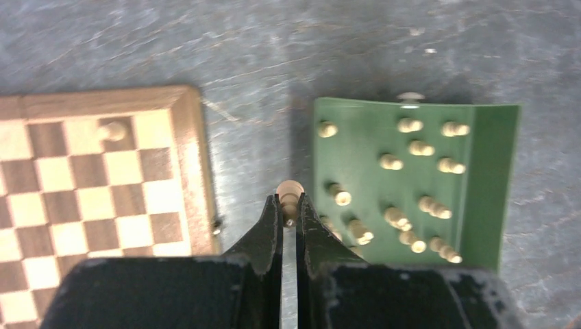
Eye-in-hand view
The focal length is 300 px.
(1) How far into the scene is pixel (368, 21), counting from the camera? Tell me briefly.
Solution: Estimated at 30 cm.
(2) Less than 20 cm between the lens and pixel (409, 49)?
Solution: nope
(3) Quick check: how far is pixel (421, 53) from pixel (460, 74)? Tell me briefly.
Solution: Roughly 5 cm.
